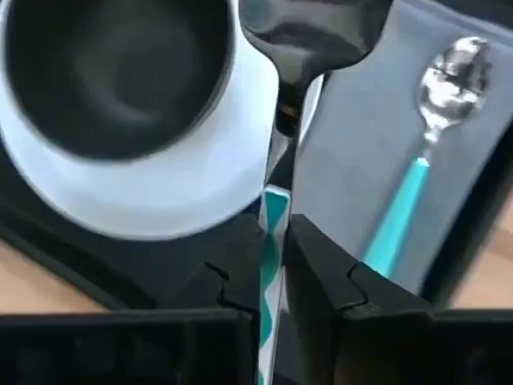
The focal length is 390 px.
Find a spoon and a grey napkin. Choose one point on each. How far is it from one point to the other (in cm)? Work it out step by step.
Spoon: at (454, 81), depth ~ 25.7 cm
Grey napkin: at (367, 127), depth ~ 27.2 cm
Offset in the image plane ~ 6.2 cm
Depth offset = 27.2 - 25.7 = 1.5 cm
Total distance = sqrt(offset in the image plane**2 + depth offset**2) = sqrt(6.2**2 + 1.5**2) = 6.4 cm
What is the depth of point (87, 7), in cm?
27.8
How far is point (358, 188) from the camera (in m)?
0.27
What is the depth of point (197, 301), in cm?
6.1
